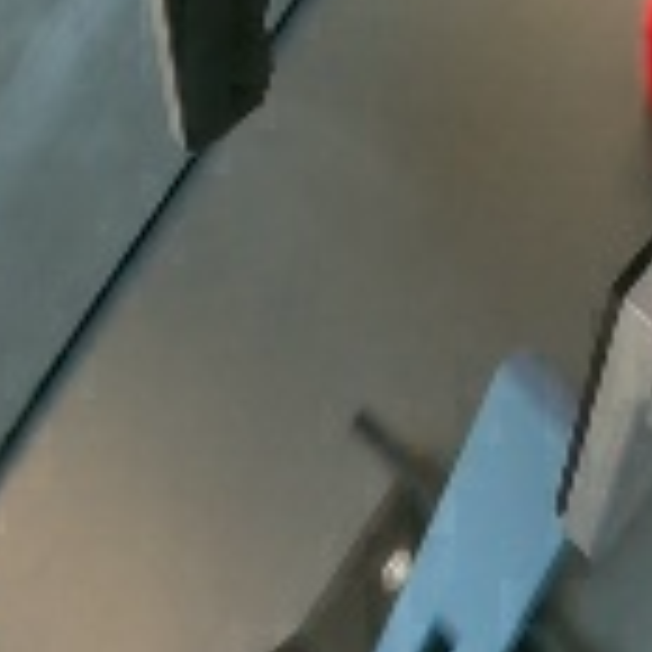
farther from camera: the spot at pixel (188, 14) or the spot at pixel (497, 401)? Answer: The spot at pixel (497, 401).
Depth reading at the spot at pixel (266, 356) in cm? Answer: Roughly 41.8 centimetres.
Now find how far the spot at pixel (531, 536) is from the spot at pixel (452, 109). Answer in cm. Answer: Roughly 18.8 centimetres.
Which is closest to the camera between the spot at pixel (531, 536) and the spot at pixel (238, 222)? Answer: The spot at pixel (531, 536).
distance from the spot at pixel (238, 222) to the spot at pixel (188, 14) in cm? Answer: Roughly 28.6 centimetres.
